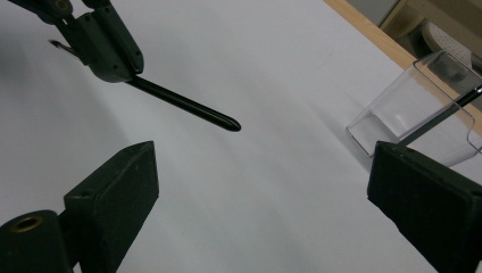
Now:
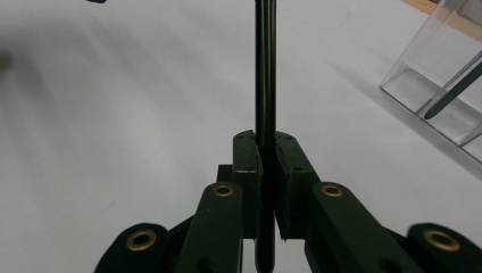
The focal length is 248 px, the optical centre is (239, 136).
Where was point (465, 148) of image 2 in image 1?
hidden
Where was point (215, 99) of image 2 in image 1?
[207, 127]
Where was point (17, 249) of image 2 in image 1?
hidden
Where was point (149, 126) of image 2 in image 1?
hidden
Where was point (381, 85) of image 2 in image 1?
[348, 127]
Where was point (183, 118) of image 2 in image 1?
[178, 143]
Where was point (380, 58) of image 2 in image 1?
[351, 101]
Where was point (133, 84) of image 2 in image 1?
[134, 104]
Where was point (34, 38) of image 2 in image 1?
[38, 43]
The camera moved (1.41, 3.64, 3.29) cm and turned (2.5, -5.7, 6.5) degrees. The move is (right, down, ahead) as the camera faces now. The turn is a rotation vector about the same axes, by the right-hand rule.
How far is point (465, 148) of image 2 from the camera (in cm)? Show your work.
Match in image 1: hidden, so can't triangulate
Depth ≈ 20.1 cm
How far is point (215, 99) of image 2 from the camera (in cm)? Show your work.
Match in image 1: (207, 127)
Lens distortion: small
With the camera's turn undone = (207, 127) rotated by (-2.5, 5.7, -6.5) degrees = (232, 140)
Disparity in y = 140 − 99 = 41 px
Pixels from centre = 140 − 136 = 4 px
Depth = (focal length × move down − pixels from centre × move ahead) / disparity = (248 × 3.64 − 4 × 3.29) / 41 = (902.72 − 13.16) / 41 = 889.56 / 41 = 21.7 cm
